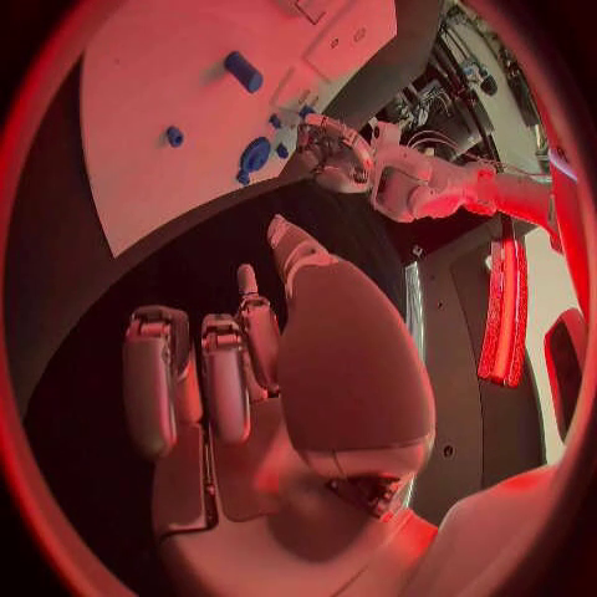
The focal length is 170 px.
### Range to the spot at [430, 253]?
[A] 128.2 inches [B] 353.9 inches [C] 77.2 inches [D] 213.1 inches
C

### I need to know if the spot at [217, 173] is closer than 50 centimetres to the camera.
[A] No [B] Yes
B

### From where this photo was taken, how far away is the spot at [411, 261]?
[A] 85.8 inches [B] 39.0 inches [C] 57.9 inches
A

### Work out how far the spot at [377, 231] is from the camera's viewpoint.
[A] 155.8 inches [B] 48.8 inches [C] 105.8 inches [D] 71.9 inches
D

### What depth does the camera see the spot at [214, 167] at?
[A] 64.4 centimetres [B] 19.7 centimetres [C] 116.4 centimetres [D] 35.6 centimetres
B

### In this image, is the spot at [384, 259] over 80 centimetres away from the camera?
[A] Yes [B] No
A

